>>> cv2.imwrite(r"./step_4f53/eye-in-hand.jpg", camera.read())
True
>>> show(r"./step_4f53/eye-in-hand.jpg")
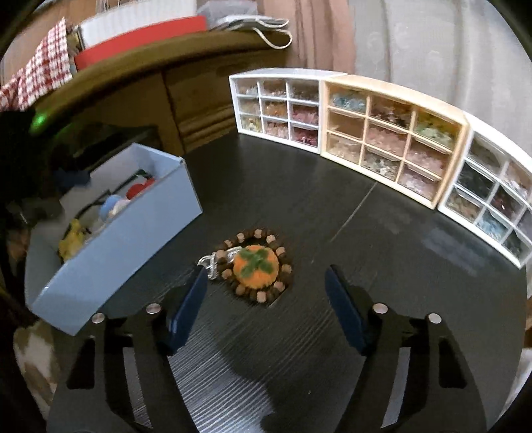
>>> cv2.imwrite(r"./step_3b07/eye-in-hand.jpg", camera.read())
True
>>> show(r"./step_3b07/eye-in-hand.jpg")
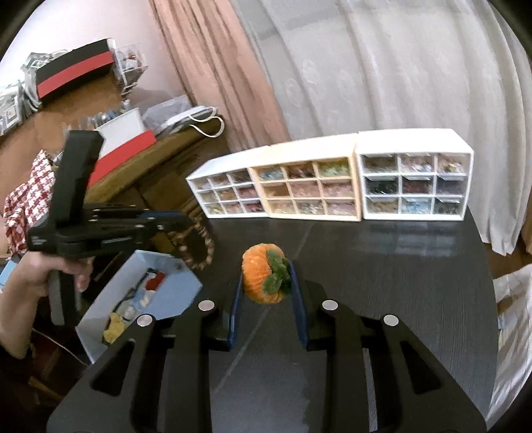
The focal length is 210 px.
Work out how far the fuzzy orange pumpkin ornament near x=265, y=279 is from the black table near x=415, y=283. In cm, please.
20
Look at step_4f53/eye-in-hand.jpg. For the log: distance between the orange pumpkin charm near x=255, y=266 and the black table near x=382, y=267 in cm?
11
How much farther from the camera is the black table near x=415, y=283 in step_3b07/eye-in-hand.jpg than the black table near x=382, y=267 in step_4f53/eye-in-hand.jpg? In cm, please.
3
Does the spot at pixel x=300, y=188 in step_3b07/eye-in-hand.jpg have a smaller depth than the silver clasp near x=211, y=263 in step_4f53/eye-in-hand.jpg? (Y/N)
N
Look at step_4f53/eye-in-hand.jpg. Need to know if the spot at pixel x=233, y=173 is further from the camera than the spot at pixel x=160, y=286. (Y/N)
Y
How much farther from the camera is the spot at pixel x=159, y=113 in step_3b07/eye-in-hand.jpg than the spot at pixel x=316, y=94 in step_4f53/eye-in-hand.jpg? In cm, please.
30
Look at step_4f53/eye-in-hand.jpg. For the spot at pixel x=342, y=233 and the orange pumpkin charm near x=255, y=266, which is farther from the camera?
spot at pixel x=342, y=233
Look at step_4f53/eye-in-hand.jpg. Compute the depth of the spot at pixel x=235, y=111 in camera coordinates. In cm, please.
35
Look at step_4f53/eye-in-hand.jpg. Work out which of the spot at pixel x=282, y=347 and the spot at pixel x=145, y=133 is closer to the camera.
spot at pixel x=282, y=347
